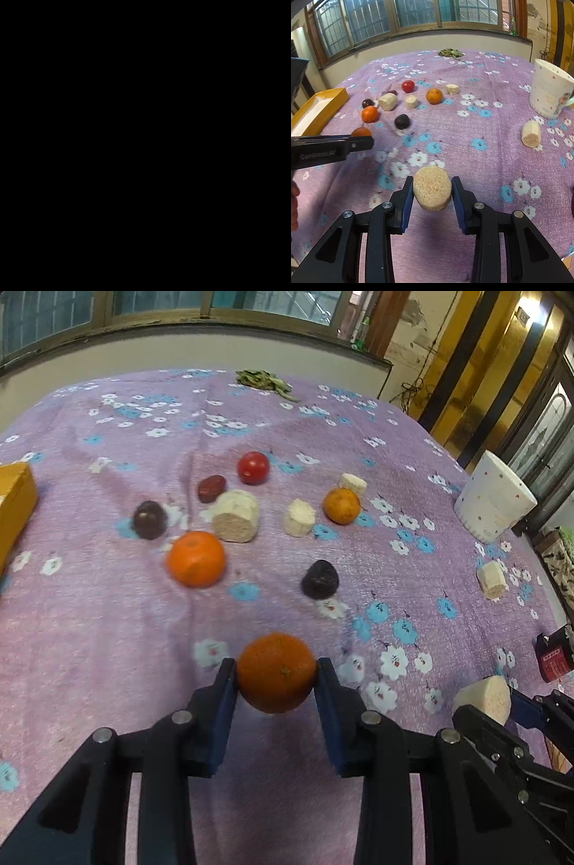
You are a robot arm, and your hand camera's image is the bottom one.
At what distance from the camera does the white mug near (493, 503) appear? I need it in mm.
258 mm
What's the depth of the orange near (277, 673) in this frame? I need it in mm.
101 mm
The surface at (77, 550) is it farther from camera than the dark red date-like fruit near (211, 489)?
no
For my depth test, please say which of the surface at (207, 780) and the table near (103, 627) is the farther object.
the table near (103, 627)
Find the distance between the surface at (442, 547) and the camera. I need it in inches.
10.3 in
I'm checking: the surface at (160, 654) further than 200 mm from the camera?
no
